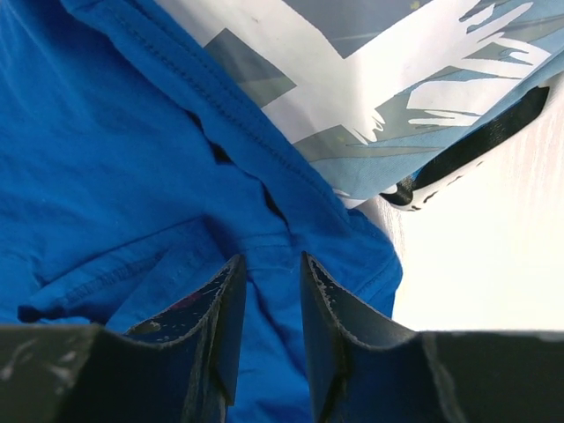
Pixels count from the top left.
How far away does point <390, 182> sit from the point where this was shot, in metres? 0.133 metres
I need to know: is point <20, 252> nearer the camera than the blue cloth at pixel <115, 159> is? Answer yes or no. no
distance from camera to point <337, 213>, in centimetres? 14.3 centimetres
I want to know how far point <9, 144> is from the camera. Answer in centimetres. 17.3 centimetres
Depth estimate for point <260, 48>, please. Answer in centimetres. 11.1 centimetres
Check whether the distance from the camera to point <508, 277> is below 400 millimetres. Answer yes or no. yes
